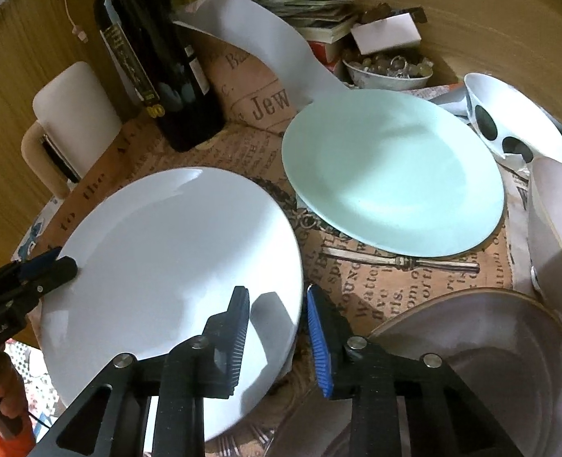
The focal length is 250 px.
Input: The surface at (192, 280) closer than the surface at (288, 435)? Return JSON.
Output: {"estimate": false}
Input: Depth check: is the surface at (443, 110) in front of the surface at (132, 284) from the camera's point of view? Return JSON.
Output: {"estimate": false}
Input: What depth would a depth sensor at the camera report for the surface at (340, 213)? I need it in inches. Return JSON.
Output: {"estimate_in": 6.0}
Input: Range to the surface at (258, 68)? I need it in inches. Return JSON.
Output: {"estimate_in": 7.7}
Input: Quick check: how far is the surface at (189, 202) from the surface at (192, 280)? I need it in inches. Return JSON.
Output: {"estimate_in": 2.3}
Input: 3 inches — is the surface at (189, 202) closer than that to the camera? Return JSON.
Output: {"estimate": false}
